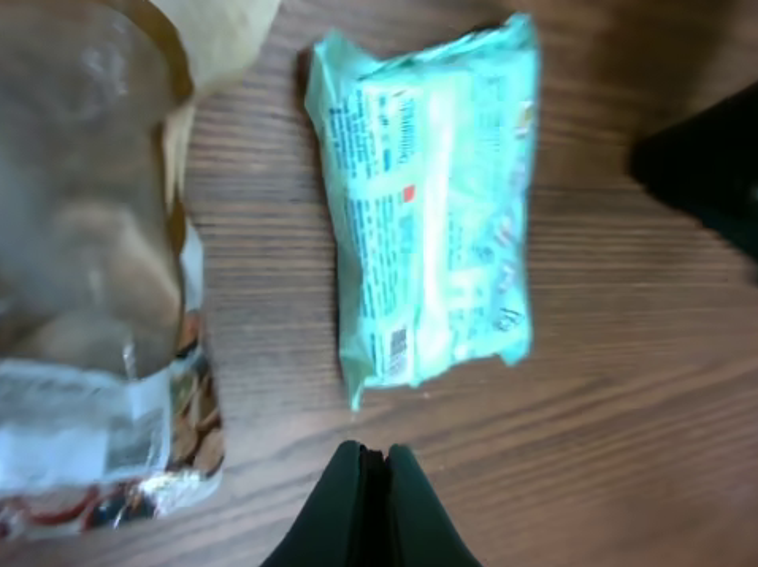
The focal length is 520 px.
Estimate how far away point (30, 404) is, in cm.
13.2
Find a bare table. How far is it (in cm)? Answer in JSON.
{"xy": [627, 460], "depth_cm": 27.4}
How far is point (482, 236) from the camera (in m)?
0.171
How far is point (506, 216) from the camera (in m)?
0.169
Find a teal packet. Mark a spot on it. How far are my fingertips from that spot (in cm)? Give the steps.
Where the fingertips would meet: pixel (369, 468), depth ~ 9.5 cm
Teal packet: pixel (436, 198), depth ~ 16.1 cm
Forward = object depth - fingertip depth = 16.1 - 9.5 = 6.6 cm
Right of the fingertips ~ 2.0 cm
Down from the fingertips ~ -6.1 cm
Straight-line distance = sqrt(forward**2 + right**2 + down**2) = sqrt(6.6**2 + 2.0**2 + (-6.1)**2) = 9.2 cm
